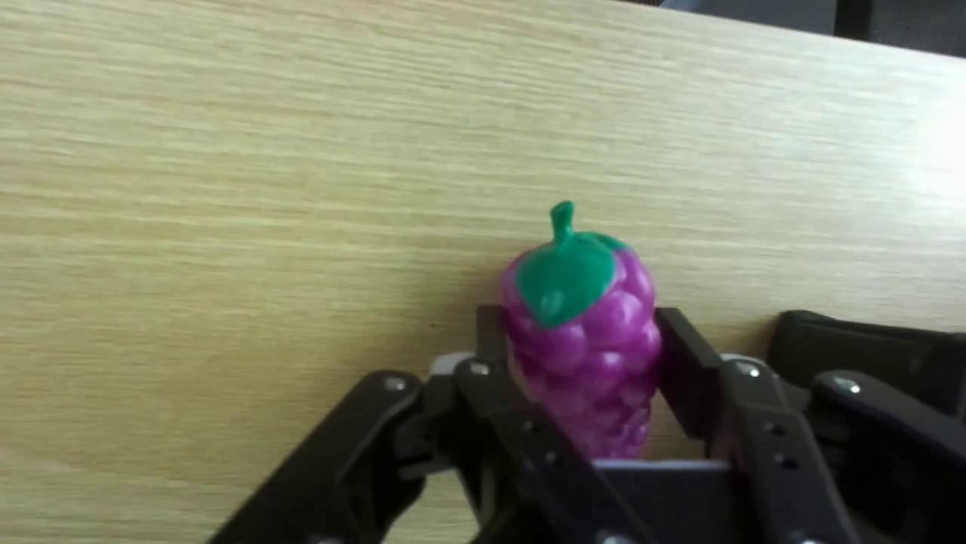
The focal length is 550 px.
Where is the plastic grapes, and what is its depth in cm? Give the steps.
Pixel: (592, 359)
Edges: (510, 343), (655, 321)
Span in the image = √((655 − 510)² + (343 − 321)²) = 147 px
Actual span ≈ 3.8 cm
Distance = focal length × actual span / span in the image = 550 × 3.8 / 147 = 14.2 cm
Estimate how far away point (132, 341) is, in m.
0.160
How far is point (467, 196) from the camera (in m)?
0.173
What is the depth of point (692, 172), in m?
0.186
